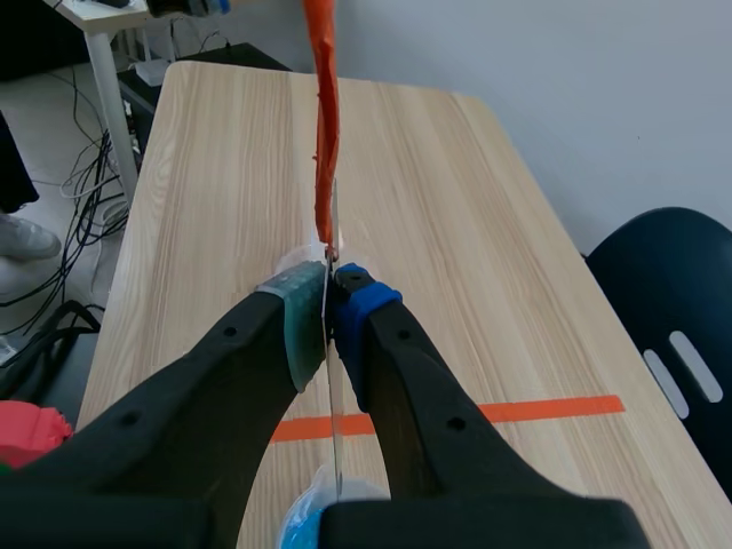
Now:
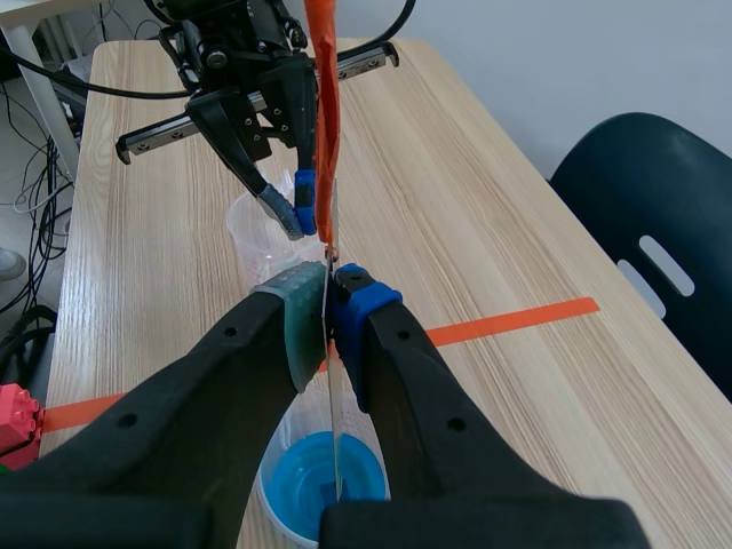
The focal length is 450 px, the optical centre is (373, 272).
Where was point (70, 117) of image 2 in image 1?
[129, 115]
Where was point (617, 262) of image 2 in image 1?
[644, 354]
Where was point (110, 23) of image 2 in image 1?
[179, 28]
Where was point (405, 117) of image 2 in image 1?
[455, 177]
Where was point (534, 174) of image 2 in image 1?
[573, 251]
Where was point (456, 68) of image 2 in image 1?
[508, 125]
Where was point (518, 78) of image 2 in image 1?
[568, 145]
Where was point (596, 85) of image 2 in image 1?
[645, 166]
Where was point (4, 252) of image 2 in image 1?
[43, 232]
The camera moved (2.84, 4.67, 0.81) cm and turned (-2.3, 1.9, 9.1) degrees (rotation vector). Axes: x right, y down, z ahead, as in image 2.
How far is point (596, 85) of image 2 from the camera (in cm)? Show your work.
Match in image 1: (645, 166)
Lens distortion: small
With the camera's turn undone = (645, 166) rotated by (2.3, -1.9, -9.1) degrees = (607, 109)
Disparity in y = 109 - 85 = 24 px
Pixels from centre = 109 - 272 = -163 px
Depth = (focal length * move down - pixels from centre * move ahead) / disparity = (450 * 4.67 - (-163) * 0.81) / 24 = (2101.5 - (-132.03)) / 24 = 2233.53 / 24 = 93.1 cm
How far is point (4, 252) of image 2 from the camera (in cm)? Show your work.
Match in image 1: (43, 232)
Lens distortion: too large to triangulate
Depth by eye: about 115.8 cm
